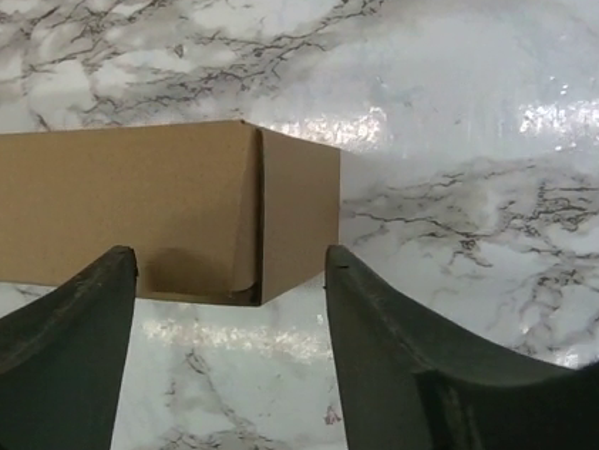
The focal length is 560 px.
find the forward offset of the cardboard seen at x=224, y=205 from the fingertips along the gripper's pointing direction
1.4 centimeters
